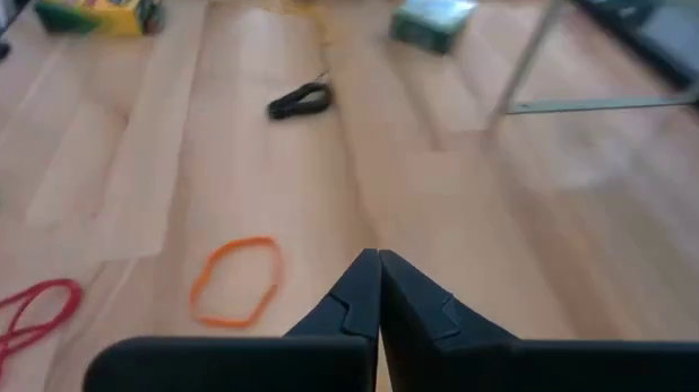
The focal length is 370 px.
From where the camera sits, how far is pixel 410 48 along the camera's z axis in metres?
0.431

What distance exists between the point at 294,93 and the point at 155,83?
13.7cm

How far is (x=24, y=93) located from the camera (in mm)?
326

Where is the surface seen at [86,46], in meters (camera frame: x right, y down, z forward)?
(-0.273, -0.155, 0.380)

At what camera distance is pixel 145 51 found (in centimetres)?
38.3

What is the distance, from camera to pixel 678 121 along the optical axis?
381 millimetres

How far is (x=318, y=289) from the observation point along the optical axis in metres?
0.230

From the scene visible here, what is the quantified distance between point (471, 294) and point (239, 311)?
146 mm

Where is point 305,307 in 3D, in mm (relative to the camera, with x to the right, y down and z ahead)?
(-26, 68, 222)

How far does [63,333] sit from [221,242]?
9.7 centimetres

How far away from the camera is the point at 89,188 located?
0.873 ft

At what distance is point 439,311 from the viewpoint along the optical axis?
0.223 feet

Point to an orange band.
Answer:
(235, 281)

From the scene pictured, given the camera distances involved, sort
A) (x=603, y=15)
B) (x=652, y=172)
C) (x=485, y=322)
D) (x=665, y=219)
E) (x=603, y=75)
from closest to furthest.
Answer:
(x=485, y=322) < (x=665, y=219) < (x=652, y=172) < (x=603, y=75) < (x=603, y=15)

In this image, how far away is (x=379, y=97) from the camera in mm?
364

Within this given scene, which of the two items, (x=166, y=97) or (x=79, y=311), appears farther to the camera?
(x=166, y=97)

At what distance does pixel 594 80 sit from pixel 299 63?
1.102 ft

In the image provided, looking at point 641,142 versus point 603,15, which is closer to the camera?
point 641,142
